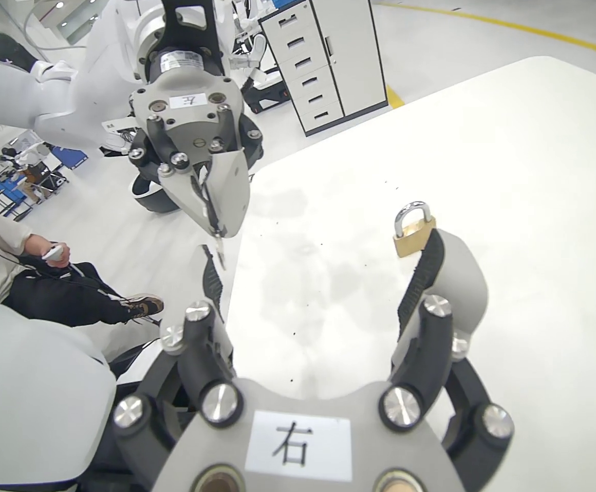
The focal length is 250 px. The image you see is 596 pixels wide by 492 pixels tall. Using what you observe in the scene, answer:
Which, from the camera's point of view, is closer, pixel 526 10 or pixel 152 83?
pixel 152 83

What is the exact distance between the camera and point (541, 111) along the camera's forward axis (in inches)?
11.75

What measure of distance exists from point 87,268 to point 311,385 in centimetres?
151.8

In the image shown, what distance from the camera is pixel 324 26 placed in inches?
65.09

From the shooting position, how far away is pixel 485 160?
291 millimetres

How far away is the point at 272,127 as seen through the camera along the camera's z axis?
276.5cm

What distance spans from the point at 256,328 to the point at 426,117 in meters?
0.42

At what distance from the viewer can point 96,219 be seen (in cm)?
288.4

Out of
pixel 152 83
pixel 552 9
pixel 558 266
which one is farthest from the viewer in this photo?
pixel 552 9

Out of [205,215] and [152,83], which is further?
[152,83]

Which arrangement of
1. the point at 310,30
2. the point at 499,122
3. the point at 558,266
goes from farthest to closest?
the point at 310,30, the point at 499,122, the point at 558,266

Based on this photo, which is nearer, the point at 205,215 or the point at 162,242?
the point at 205,215

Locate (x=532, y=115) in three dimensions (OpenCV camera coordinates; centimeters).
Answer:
(31.9, -17.7, 30.2)

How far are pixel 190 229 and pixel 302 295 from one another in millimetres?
1847

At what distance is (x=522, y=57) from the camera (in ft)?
5.69

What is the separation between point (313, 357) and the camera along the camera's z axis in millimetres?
238

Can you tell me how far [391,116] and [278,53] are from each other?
1.82m

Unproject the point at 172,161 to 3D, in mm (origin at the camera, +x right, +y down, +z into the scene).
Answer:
(-77, -53, 151)

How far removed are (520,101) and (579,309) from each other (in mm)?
328

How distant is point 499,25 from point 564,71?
3.28 metres

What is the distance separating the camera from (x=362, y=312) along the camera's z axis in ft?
0.80

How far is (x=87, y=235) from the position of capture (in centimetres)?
269.6

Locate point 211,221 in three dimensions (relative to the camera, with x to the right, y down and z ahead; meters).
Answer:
(-0.049, -0.015, 0.145)
